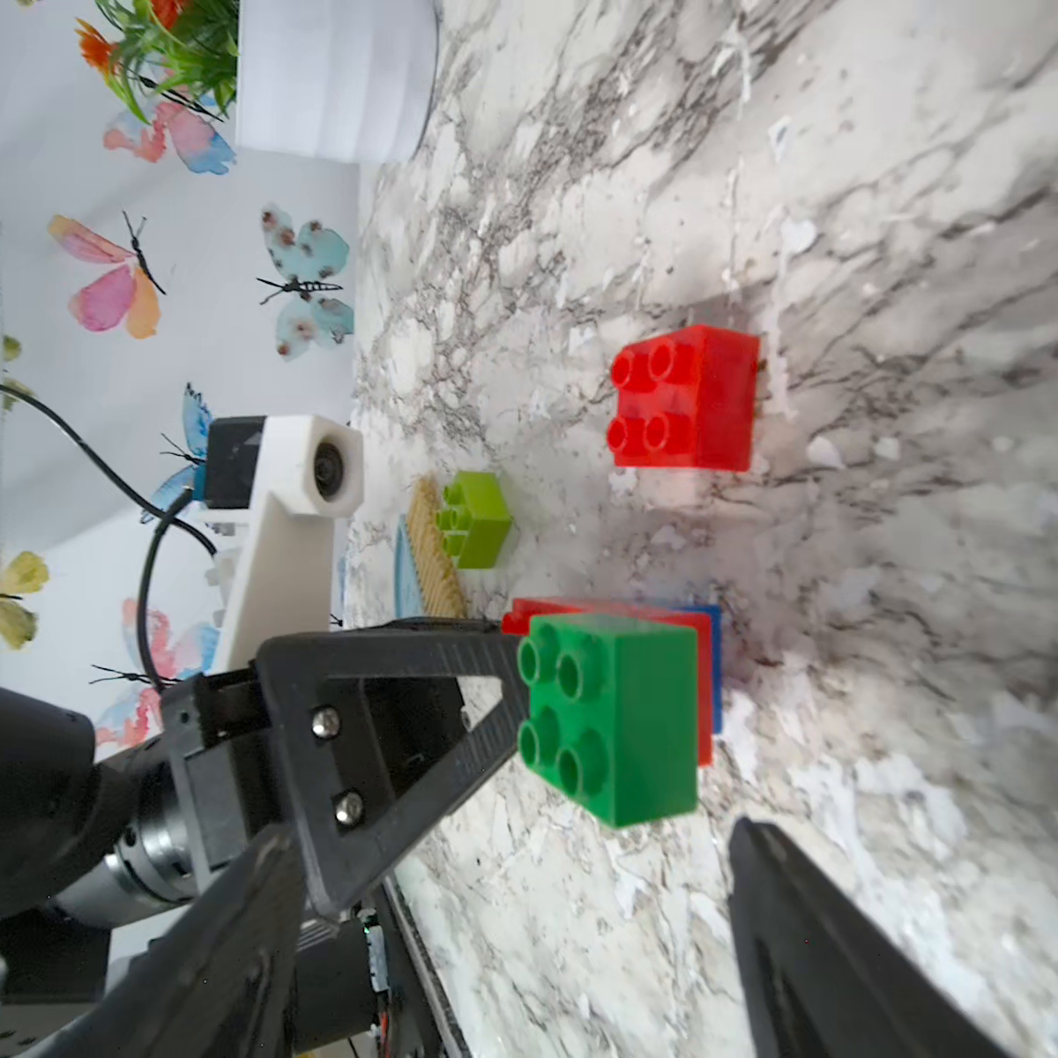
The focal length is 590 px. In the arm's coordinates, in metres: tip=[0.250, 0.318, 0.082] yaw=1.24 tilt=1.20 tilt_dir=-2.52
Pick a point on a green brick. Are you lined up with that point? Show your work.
Green brick: at (606, 740)
Going straight down, the gripper lands at: (827, 798)
Error right in the picture ~ 0.000 m
Error up in the picture ~ 0.017 m
Picture right, in the arm's axes = (cos(yaw), sin(yaw)) = (cos(1.24), sin(1.24)) = (0.325, 0.946)
Picture up, in the arm's axes = (-sin(yaw), cos(yaw)) = (-0.946, 0.325)
Move = error right * picture right + error up * picture up = 0.000 * (0.325, 0.946) + 0.017 * (-0.946, 0.325) = (-0.016, 0.006) m
Goal = tip + move = (0.250, 0.318) + (-0.016, 0.006) = (0.234, 0.324) m
Distance to move = sqrt((-0.016)**2 + 0.006**2) = 0.017 m
Lined up (within 0.02 m)? 0.017 < 0.02, so yes
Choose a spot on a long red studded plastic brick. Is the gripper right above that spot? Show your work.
Long red studded plastic brick: at (682, 376)
Going straight down, the gripper lands at: (827, 798)
Error right in the picture ~ -0.017 m
Error up in the picture ~ 0.089 m
Picture right, in the arm's axes = (cos(yaw), sin(yaw)) = (cos(1.24), sin(1.24)) = (0.325, 0.946)
Picture up, in the arm's axes = (-sin(yaw), cos(yaw)) = (-0.946, 0.325)
Move = error right * picture right + error up * picture up = -0.017 * (0.325, 0.946) + 0.089 * (-0.946, 0.325) = (-0.090, 0.013) m
Goal = tip + move = (0.250, 0.318) + (-0.090, 0.013) = (0.160, 0.331) m
Distance to move = sqrt((-0.090)**2 + 0.013**2) = 0.091 m
Lined up (within 0.02 m)? 0.091 >= 0.02, so no
